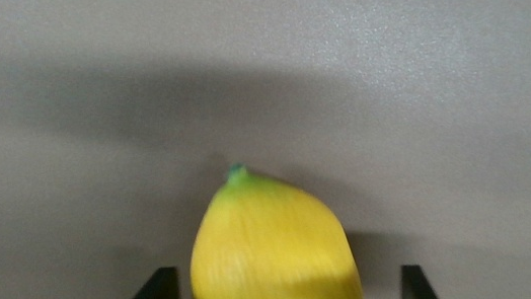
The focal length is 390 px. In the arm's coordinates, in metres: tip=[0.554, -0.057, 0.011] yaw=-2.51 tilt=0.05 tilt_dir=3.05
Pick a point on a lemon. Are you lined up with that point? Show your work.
Lemon: at (277, 281)
Where the gripper would land: (290, 273)
Error right in the picture ≈ -0.003 m
Error up in the picture ≈ 0.020 m, ignoring height (the point only appears below the landing spot because of the viewpoint)
Picture right, in the arm's axes = (cos(yaw), sin(yaw)) = (cos(-2.51), sin(-2.51)) = (-0.807, -0.590)
Picture up, in the arm's axes = (-sin(yaw), cos(yaw)) = (0.590, -0.807)
Move = error right · picture right + error up · picture up = -0.003 · (-0.807, -0.590) + 0.020 · (0.590, -0.807) = (0.014, -0.014) m
Goal = tip + move = (0.554, -0.057) + (0.014, -0.014) = (0.568, -0.071) m
Distance to move = √(0.014² + (-0.014)²) = 0.01980 m
Lined up (within 0.02 m)? 0.01980 < 0.02, so yes
